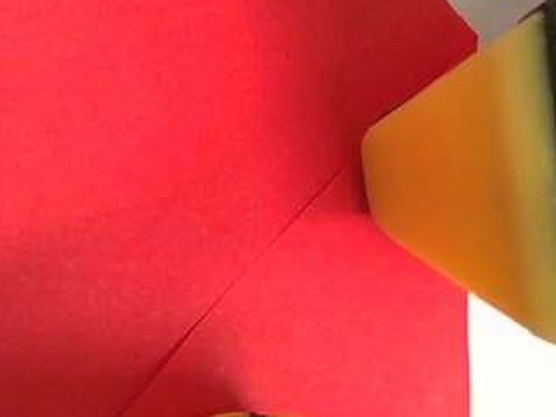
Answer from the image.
**Question:** please estimate depth for the sheet at (78, 78)
Tell me briefly.
**Answer:** Roughly 0.092 metres from the viewpoint.

**Question:** Point (2, 288) — depth? Tell me briefly.
**Answer:** Approximately 0.086 metres.

**Question:** Which of point (269, 57) or point (471, 180) is the shorter distance from the camera? Tell me briefly.
**Answer:** Point (471, 180) is closest.

**Question:** Give me the range from the camera to point (134, 265). Tell me briefly.
**Answer:** Around 0.093 metres.

**Question:** please estimate depth for point (186, 281)
Tell me briefly.
**Answer:** It's roughly 0.095 metres from the lens.

**Question:** Where along the depth axis is point (61, 161), counting from the camera? Tell me briefly.
**Answer:** It's 0.090 metres away.

**Question:** Measure how far the sheet at (78, 78) and point (134, 265) are from each other. Tell me briefly.
**Answer:** The distance is about 0.027 metres.

